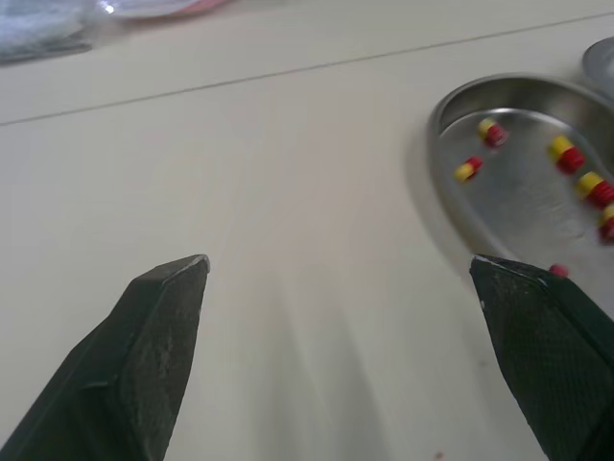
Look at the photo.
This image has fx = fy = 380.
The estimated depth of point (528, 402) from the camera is 3.0 inches.
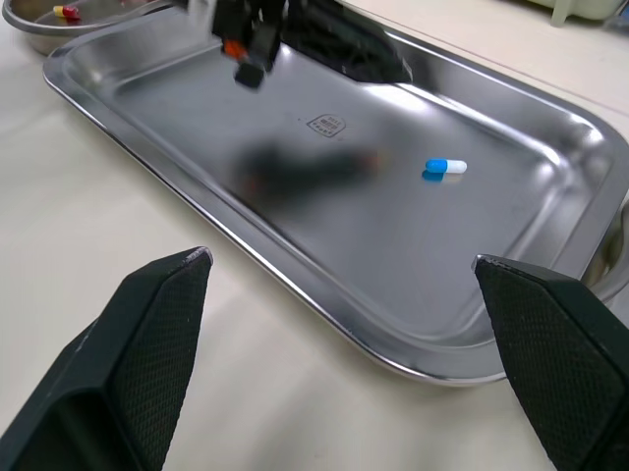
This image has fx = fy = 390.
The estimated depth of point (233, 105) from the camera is 9.7 inches.
